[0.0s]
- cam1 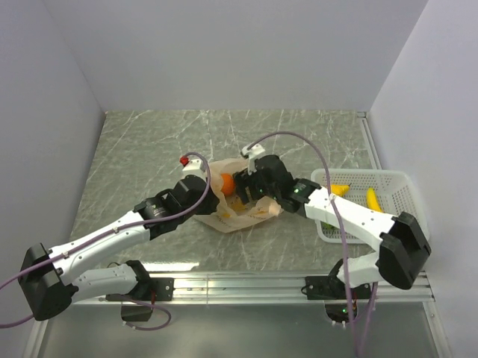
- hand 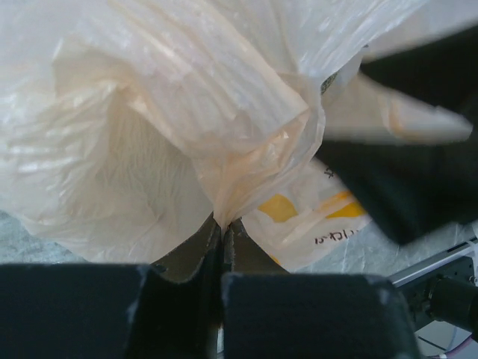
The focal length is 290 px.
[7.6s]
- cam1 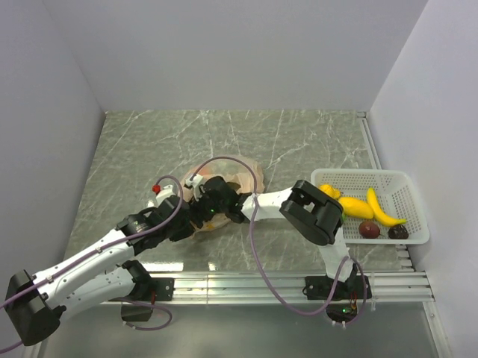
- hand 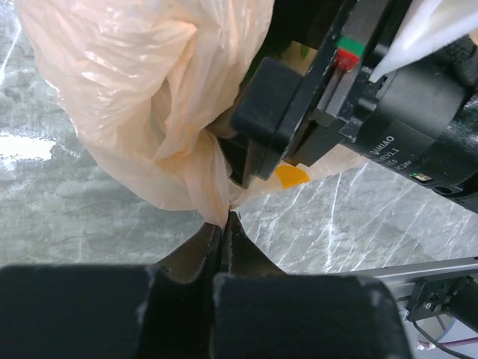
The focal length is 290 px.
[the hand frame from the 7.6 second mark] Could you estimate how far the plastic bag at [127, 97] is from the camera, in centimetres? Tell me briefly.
Approximately 12.1 cm.
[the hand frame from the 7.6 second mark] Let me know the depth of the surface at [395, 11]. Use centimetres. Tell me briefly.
Around 8.0 cm.
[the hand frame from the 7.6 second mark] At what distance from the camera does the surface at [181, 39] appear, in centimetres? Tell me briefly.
Depth: 10.9 cm.
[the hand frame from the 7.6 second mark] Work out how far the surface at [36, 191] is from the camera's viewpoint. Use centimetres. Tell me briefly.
18.3 cm, roughly.
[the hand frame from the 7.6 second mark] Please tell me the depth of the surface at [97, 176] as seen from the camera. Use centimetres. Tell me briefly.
Close to 19.5 cm.
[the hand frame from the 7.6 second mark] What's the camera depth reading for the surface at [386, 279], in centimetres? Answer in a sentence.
It's about 37.2 cm away.
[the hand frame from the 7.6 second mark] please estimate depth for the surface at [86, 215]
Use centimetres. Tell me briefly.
Maybe 20.0 cm.
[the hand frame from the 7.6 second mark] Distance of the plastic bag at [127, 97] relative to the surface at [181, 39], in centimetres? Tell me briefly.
Roughly 3.3 cm.
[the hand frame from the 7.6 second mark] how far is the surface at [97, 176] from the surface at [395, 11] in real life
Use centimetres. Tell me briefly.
Approximately 18.5 cm.
